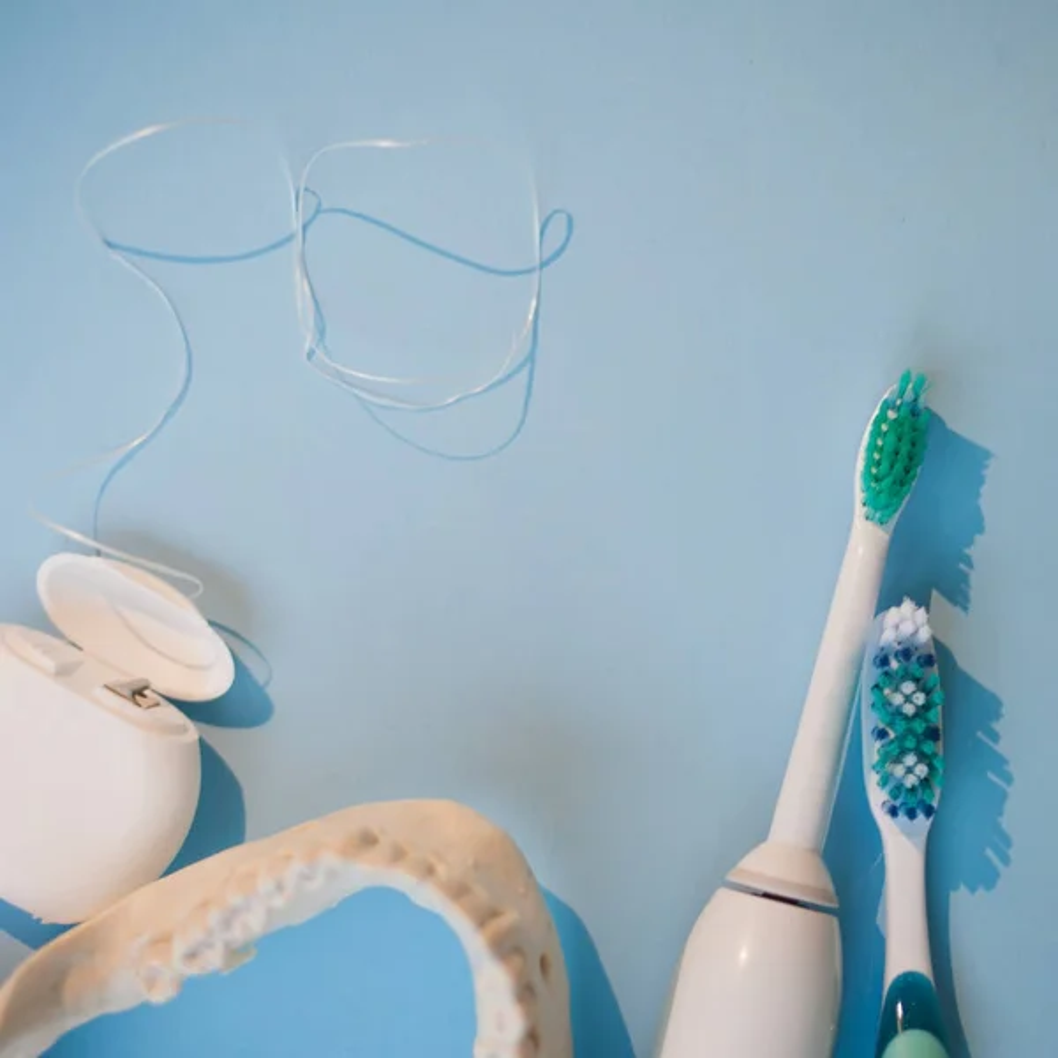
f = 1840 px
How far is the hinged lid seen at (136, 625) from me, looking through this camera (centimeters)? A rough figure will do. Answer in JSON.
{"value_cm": 27}
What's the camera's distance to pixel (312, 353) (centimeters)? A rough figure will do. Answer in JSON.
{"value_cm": 27}
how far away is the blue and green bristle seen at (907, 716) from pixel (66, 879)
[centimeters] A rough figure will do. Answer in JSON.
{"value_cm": 12}
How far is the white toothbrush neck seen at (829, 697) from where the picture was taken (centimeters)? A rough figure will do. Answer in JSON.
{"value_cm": 25}
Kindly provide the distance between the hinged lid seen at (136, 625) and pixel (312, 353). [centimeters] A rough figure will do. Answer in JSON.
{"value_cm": 5}
